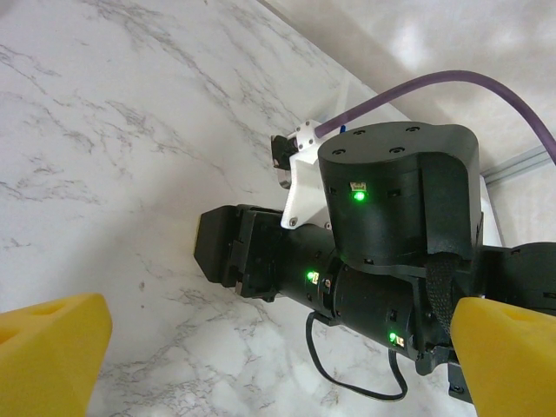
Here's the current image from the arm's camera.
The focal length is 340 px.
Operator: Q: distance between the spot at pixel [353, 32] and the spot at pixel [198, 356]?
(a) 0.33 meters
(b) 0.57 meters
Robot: (b) 0.57 meters
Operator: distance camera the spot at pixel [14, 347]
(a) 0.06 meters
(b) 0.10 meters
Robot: (a) 0.06 meters
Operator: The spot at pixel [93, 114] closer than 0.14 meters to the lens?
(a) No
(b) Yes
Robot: (a) No
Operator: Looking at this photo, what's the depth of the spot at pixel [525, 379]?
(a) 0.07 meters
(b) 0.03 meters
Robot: (a) 0.07 meters
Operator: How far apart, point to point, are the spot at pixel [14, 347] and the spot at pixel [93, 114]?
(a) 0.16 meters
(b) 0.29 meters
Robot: (b) 0.29 meters
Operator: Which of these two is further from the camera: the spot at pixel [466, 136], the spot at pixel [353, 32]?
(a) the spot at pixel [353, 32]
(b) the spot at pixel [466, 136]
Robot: (a) the spot at pixel [353, 32]
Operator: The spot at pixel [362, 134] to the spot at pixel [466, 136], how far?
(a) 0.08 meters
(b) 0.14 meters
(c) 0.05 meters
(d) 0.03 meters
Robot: (c) 0.05 meters
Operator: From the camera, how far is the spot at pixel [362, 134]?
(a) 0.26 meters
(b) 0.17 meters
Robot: (b) 0.17 meters
